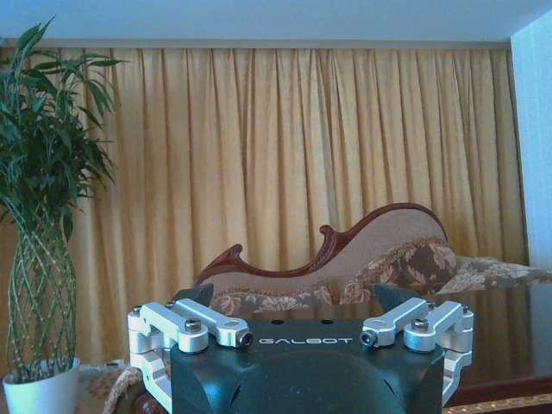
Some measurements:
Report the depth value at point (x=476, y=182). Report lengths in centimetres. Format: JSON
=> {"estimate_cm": 288}
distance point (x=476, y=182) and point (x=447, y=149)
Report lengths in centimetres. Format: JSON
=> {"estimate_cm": 38}
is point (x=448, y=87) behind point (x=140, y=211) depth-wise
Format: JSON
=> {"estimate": true}
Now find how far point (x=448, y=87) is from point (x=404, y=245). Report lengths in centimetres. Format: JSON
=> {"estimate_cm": 172}
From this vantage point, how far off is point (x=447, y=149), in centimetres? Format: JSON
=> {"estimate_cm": 286}
